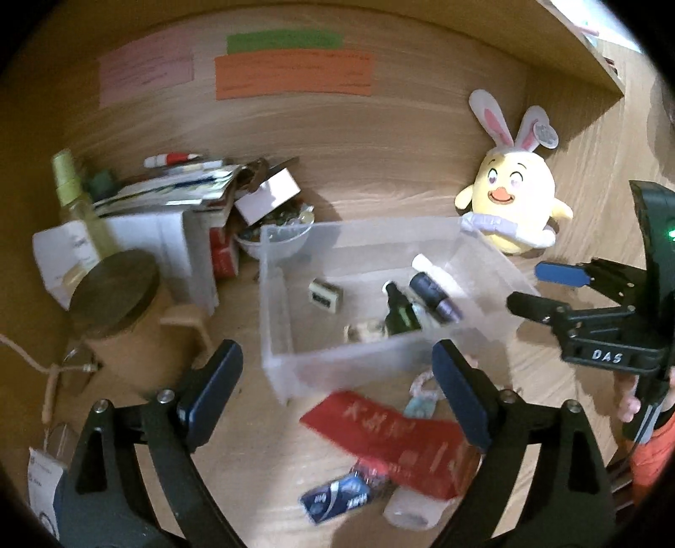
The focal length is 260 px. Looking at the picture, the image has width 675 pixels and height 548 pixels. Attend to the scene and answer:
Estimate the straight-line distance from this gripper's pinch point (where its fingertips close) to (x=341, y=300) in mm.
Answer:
140

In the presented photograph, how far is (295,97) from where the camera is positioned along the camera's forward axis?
0.903 feet

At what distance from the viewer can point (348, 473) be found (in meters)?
0.15

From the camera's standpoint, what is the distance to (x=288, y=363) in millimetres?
150

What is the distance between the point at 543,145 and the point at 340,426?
1.603ft

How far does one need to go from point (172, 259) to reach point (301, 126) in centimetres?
23.4

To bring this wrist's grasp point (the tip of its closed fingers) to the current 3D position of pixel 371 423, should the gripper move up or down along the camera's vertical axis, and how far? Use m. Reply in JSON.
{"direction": "down", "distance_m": 0.077}

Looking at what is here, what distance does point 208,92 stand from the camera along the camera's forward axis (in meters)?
0.24

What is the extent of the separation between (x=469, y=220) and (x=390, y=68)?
262mm

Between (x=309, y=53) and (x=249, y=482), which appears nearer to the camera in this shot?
(x=249, y=482)

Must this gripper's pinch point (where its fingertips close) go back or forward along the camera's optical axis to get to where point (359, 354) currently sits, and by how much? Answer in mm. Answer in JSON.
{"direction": "forward", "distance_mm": 32}

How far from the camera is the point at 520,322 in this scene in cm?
22.3

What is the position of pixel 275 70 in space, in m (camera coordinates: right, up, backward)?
(-0.077, 0.253, -0.244)

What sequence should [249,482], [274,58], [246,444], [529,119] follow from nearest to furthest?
[249,482], [246,444], [274,58], [529,119]

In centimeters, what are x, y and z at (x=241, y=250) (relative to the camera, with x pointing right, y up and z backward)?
(-13.7, 3.3, -35.1)

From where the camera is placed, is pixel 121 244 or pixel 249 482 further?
pixel 121 244

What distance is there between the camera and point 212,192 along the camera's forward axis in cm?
20.6

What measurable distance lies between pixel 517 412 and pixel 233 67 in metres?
0.39

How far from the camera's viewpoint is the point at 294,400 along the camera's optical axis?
202 mm

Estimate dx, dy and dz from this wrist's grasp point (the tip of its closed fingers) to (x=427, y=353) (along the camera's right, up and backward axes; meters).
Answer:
(0.074, -0.032, -0.068)

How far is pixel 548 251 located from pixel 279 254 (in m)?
0.46

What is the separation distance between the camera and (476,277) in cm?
29.9

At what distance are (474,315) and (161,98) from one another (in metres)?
0.47

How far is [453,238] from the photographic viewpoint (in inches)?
13.04

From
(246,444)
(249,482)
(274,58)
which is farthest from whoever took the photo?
(274,58)

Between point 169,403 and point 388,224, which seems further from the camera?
point 388,224

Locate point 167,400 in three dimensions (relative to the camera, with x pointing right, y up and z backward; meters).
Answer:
(-0.056, -0.042, -0.064)
